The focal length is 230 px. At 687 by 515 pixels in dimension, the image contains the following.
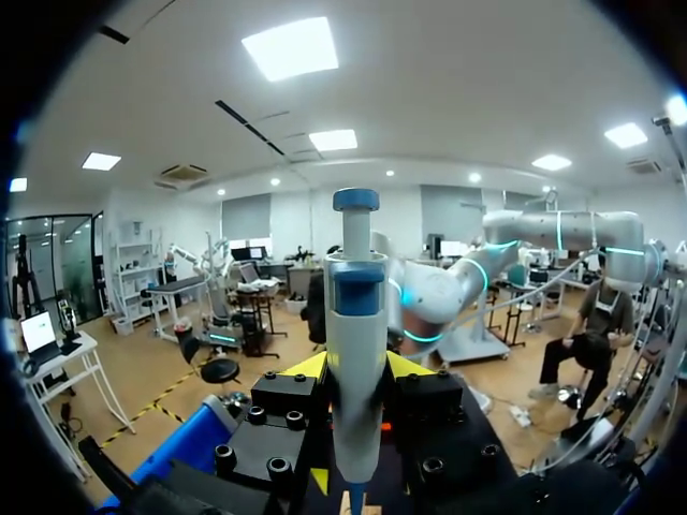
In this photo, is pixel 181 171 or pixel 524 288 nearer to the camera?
pixel 524 288

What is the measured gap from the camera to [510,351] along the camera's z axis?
2.02 meters

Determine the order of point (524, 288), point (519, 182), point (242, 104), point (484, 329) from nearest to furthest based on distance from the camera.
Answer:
point (242, 104), point (524, 288), point (484, 329), point (519, 182)

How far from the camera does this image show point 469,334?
239.9 centimetres

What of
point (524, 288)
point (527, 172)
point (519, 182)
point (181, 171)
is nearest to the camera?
point (524, 288)

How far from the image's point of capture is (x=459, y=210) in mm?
5171

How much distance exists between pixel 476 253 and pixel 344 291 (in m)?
0.55

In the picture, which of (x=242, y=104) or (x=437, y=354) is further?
(x=437, y=354)

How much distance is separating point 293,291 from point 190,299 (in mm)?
2817

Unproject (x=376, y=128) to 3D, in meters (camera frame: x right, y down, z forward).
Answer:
(0.272, -1.760, 2.463)

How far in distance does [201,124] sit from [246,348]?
259.9 centimetres

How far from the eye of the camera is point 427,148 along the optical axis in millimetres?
3058

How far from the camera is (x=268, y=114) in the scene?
6.173ft

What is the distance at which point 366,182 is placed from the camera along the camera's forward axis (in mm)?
5050

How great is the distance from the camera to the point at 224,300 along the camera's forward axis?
249.6cm

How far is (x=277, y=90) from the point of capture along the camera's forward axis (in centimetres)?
148.6

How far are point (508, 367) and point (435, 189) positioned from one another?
4507 millimetres

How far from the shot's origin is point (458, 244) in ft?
16.57

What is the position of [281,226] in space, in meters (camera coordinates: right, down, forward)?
(-1.821, -1.040, 5.446)

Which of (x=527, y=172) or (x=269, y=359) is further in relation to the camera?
(x=527, y=172)

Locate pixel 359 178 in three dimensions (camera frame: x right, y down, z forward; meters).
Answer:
(0.097, -1.932, 4.640)

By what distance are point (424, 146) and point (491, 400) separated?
3324 millimetres

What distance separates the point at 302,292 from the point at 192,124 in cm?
316.1
